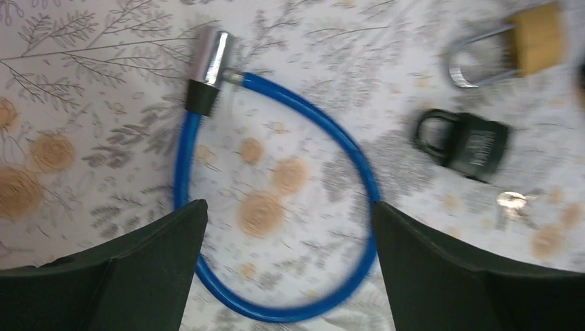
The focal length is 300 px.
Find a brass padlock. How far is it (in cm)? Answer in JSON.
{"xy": [530, 30], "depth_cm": 26.7}
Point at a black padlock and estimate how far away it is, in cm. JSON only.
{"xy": [470, 153], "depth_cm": 26.1}
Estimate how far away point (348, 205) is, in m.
0.271
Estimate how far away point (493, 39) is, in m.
0.277
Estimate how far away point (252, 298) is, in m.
0.265
